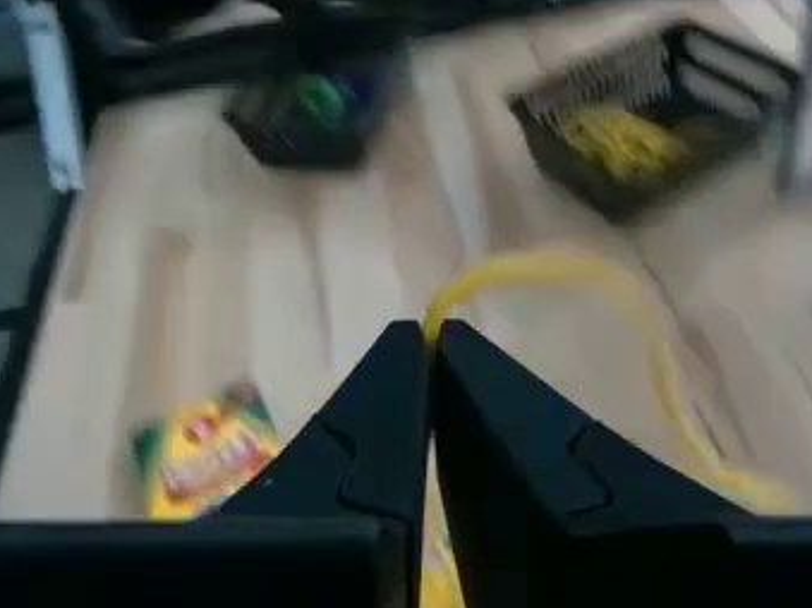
**Question:** width check, the black basket at pixel column 691, row 80 vs 100mm: is it wider
**Answer:** yes

